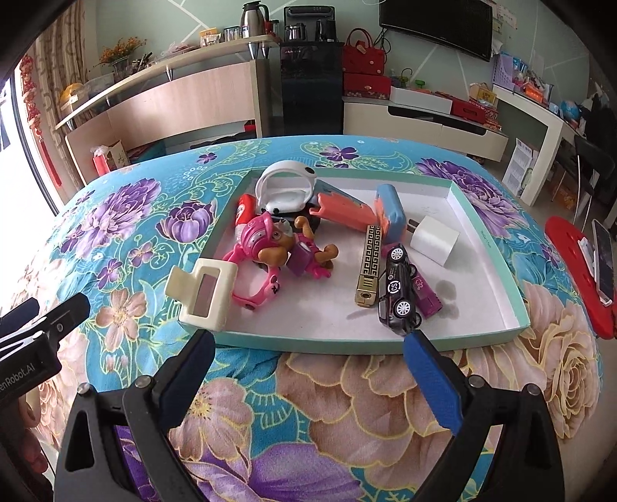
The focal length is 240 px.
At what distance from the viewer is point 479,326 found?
0.548ft

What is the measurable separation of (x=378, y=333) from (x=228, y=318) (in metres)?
0.123

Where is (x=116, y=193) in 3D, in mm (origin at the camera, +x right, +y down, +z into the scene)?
(-401, -151, 359)

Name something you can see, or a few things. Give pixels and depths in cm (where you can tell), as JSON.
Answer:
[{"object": "white ring-shaped holder", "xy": [285, 185]}, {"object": "phone", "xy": [604, 255]}, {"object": "shallow mint-green cardboard tray", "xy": [477, 283], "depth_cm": 19.6}, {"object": "white charger cube", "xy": [434, 241], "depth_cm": 20.4}, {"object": "gold rectangular lighter", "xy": [369, 267], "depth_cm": 19.6}, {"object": "flowered blue blanket", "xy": [127, 216], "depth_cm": 30.1}]

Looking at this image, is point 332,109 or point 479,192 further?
point 332,109

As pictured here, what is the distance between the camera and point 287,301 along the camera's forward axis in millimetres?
197

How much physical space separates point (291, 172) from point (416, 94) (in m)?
1.430

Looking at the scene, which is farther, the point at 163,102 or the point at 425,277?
the point at 163,102

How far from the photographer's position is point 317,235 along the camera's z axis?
248mm

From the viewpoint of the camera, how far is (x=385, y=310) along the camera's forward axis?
6.43 inches

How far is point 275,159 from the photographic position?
370mm

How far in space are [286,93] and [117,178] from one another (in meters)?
0.993

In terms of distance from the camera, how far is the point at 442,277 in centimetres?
20.3

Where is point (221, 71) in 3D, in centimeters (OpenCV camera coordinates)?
(-50.6, -114.5, 97.5)

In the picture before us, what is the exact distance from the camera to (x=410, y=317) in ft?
0.494

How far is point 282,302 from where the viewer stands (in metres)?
0.196

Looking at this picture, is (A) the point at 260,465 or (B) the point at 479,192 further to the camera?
(B) the point at 479,192

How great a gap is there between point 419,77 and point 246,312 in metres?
1.884
